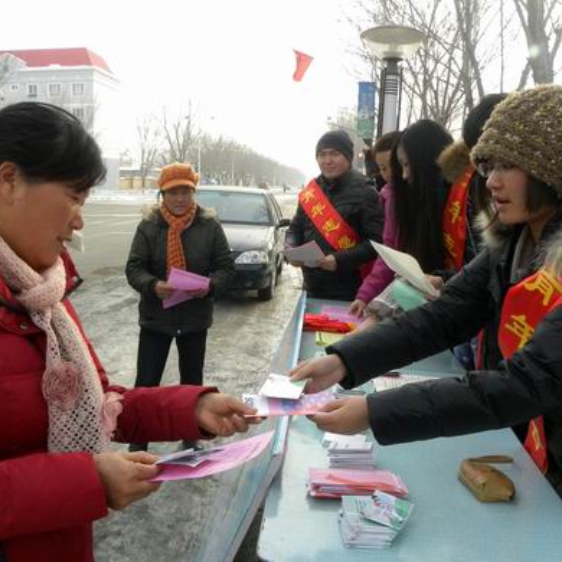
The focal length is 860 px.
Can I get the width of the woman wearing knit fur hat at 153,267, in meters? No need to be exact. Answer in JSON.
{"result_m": 0.5}
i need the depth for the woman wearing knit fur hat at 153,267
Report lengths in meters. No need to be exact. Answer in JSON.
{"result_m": 4.5}
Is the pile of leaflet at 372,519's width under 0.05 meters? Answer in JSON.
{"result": false}
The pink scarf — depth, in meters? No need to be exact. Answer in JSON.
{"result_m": 1.9}
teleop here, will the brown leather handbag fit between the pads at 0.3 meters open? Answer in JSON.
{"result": true}
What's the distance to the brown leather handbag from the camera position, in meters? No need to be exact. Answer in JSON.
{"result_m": 2.2}
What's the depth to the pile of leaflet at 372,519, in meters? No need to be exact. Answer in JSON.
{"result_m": 2.0}
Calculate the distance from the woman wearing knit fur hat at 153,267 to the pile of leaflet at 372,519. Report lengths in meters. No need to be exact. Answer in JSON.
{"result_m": 2.7}
